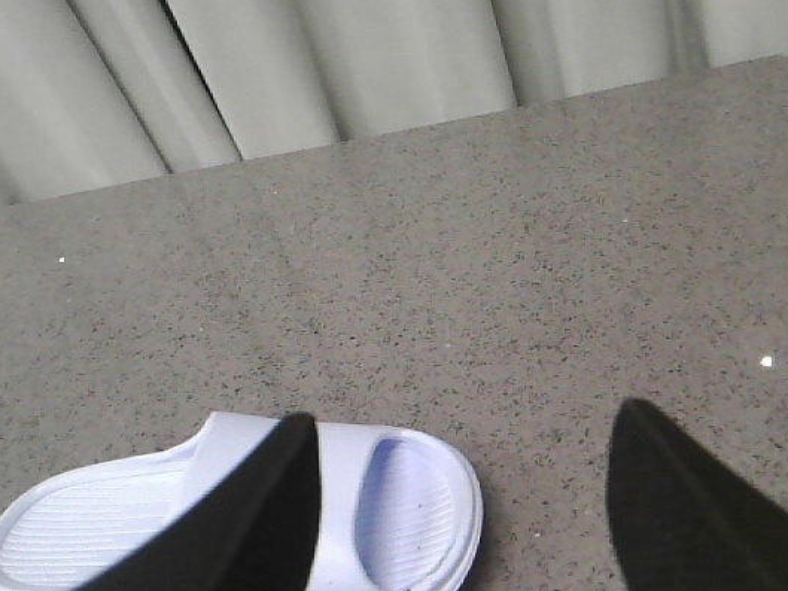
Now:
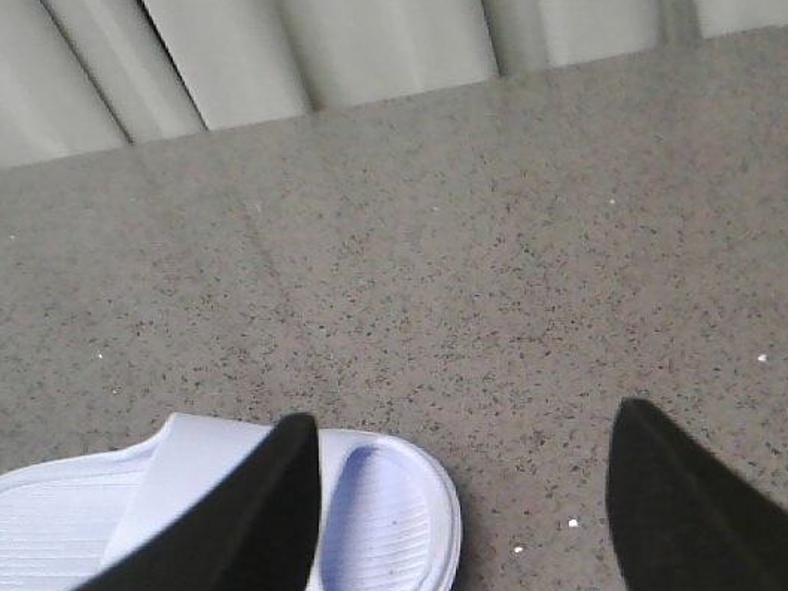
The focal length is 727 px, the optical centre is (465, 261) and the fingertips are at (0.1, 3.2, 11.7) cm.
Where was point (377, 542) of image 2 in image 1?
[405, 523]
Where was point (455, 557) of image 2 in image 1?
[476, 535]
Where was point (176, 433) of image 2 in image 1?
[216, 432]
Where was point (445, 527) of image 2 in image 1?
[468, 508]
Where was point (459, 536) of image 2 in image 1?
[480, 518]
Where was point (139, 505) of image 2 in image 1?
[183, 500]
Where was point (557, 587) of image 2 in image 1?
[574, 568]
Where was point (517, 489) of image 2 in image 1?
[536, 481]
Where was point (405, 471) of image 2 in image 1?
[429, 459]
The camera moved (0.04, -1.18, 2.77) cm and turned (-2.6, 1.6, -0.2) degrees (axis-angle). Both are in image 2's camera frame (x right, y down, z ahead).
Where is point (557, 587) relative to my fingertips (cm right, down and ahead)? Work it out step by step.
Match in image 1: (574, 568)
Lens distortion: small
Corrected for the turn = (574, 568) rotated by (2.6, -1.6, 0.2) degrees = (551, 529)
Parallax in y = 529 - 587 = -58 px
Pixels from centre = 529 - 261 = 268 px
Depth = (focal length * move down - pixels from centre * move ahead) / parallax = (727 * (-1.18) - 268 * 2.77) / (-58) = (-857.86 - 742.36) / (-58) = -1600.22 / (-58) = 27.6 cm
Right of the camera = (x - centre x) * depth / focal length = (557 - 465) * 27.6 / 727 = 3.5 cm
Down from the camera = (y - centre y) * depth / focal length = (587 - 261) * 27.6 / 727 = 12.4 cm
Offset = (right, down, depth) - fingertips = (3.5, 12.4, 27.6) - (0.1, 3.2, 11.7) = (3.4, 9.2, 15.9) cm
Is that point where the fingertips would close? no
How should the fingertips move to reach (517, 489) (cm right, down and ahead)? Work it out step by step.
Match in image 1: (536, 481)
Lens distortion: small
Corrected for the turn = (536, 481) rotated by (2.6, -1.6, 0.2) degrees = (514, 445)
Parallax in y = 445 - 489 = -44 px
Pixels from centre = 445 - 261 = 184 px
Depth = (focal length * move down - pixels from centre * move ahead) / parallax = (727 * (-1.18) - 184 * 2.77) / (-44) = (-857.86 - 509.68) / (-44) = -1367.54 / (-44) = 31.1 cm
Right of the camera = (x - centre x) * depth / focal length = (517 - 465) * 31.1 / 727 = 2.2 cm
Down from the camera = (y - centre y) * depth / focal length = (489 - 261) * 31.1 / 727 = 9.8 cm
Offset = (right, down, depth) - fingertips = (2.2, 9.8, 31.1) - (0.1, 3.2, 11.7) = (2.1, 6.6, 19.4) cm
Is that point where the fingertips would close? no
